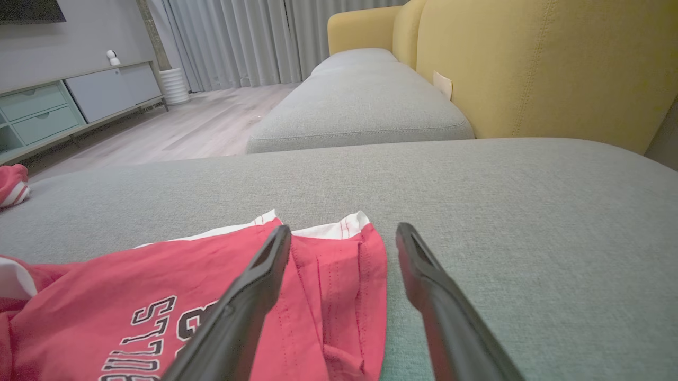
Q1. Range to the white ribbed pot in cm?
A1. 298.3 cm

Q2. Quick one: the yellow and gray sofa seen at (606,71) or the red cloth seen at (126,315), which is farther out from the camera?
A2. the yellow and gray sofa

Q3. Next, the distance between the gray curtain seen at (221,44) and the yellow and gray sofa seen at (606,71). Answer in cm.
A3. 407.0 cm

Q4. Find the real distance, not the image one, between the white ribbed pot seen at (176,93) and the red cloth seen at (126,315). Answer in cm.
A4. 363.7 cm

